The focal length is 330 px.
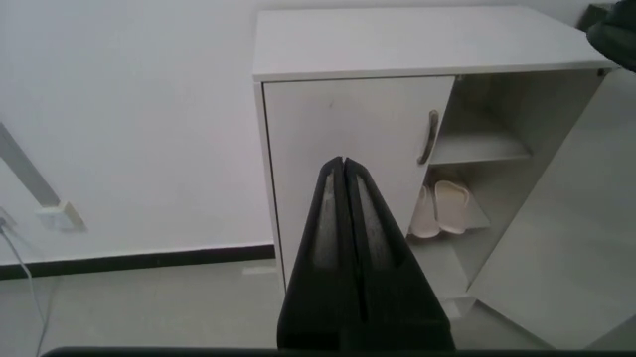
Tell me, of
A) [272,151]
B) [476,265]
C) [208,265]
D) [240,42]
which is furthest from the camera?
[208,265]

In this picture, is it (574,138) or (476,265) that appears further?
(476,265)

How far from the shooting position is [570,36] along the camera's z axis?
44.4 centimetres

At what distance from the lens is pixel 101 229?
82.0 cm

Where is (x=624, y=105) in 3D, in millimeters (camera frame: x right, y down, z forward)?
(394, -98, 410)

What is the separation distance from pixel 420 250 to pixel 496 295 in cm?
19.9

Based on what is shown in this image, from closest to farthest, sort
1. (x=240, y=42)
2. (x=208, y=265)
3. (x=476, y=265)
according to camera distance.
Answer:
(x=240, y=42) → (x=476, y=265) → (x=208, y=265)

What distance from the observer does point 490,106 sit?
66.1cm

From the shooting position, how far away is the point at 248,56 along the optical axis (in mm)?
571

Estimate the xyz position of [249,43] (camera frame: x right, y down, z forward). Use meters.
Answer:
(-0.114, -0.240, 0.557)

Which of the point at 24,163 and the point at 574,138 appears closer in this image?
the point at 574,138

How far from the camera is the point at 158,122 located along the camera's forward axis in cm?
63.9

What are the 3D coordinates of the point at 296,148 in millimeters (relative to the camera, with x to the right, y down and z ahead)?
(-24, -42, 400)

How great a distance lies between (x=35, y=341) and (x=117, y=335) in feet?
0.660

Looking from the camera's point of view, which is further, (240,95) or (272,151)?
(240,95)

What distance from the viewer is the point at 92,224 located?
2.647ft

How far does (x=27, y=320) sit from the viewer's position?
2.754 ft

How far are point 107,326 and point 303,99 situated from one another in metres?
0.846

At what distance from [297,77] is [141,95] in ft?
1.335

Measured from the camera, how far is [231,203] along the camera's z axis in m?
0.804

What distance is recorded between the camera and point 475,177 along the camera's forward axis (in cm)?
73.0

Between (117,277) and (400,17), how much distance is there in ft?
3.161

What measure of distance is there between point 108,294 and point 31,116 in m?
0.513
